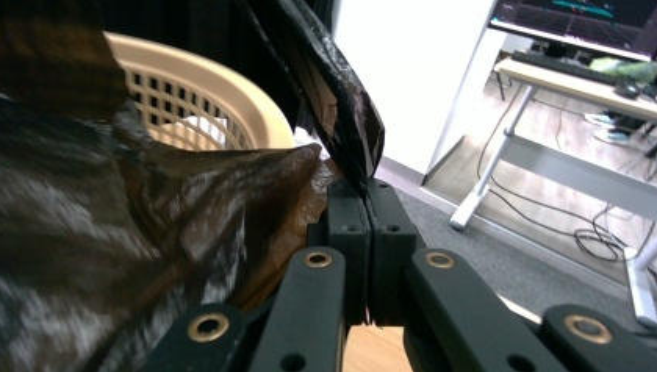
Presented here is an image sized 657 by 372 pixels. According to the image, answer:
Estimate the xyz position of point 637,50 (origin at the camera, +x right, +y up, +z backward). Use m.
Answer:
(1.198, 0.525, -1.316)

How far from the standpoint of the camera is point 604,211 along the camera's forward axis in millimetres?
1849

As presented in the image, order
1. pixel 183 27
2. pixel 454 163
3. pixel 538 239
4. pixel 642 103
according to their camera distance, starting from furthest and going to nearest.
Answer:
pixel 454 163 → pixel 538 239 → pixel 183 27 → pixel 642 103

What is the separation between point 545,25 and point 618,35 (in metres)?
0.259

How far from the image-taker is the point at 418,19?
1.546 metres

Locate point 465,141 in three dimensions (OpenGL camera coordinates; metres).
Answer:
(0.986, 0.321, -2.448)

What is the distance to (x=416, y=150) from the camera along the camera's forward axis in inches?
70.63

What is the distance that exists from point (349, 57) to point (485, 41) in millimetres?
660

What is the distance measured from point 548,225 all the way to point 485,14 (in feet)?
3.526

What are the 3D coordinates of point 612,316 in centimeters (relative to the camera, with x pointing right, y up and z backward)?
(109.1, -50.2, -130.2)

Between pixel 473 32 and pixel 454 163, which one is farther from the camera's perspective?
pixel 454 163

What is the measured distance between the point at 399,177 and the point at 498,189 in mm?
599

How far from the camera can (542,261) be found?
4.902 feet

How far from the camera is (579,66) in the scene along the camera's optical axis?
1336 millimetres

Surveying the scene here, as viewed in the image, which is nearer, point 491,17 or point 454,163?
point 491,17

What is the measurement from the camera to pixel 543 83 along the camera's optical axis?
1.154m

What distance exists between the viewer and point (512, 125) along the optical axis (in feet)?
5.158

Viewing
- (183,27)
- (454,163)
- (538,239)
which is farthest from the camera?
(454,163)

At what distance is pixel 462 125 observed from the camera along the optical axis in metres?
2.088

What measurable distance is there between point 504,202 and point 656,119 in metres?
0.858

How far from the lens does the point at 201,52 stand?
4.768 ft

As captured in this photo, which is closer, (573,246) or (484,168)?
(573,246)

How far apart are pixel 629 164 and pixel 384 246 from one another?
11.213ft
